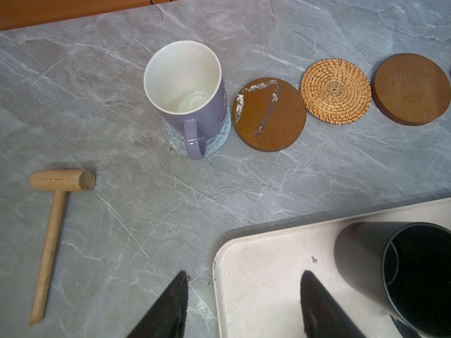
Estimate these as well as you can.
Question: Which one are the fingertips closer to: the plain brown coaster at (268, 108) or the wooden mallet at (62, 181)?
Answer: plain brown coaster

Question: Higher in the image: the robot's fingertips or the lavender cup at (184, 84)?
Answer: the lavender cup at (184, 84)

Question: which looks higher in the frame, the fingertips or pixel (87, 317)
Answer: the fingertips

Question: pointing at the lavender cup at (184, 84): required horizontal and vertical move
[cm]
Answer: 8.6 to the left, 6.3 up

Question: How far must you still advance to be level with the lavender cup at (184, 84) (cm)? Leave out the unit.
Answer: 23.7

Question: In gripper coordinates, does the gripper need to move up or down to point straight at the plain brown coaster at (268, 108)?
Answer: up

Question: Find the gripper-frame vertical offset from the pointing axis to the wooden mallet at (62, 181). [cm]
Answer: 4.4 down

